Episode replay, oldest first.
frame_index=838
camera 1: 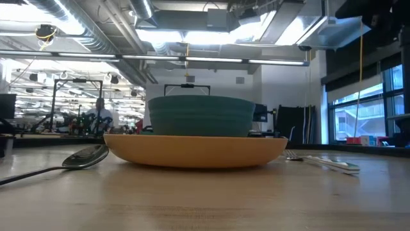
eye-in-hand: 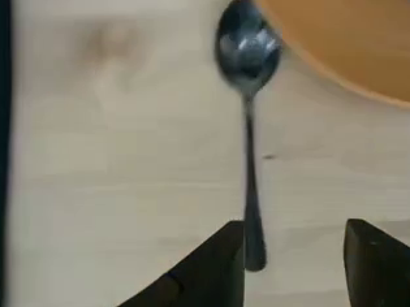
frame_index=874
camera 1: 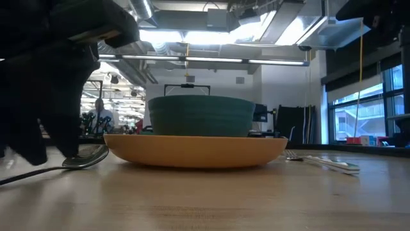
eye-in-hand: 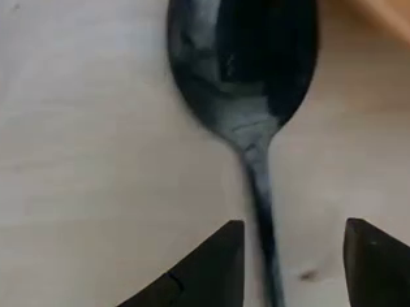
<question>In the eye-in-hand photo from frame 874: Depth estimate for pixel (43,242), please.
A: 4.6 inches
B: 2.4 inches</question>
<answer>A</answer>
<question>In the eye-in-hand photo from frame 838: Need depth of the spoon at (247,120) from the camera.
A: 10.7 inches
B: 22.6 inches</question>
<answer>A</answer>
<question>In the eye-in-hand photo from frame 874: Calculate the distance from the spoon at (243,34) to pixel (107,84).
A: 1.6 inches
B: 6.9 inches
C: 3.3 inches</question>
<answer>A</answer>
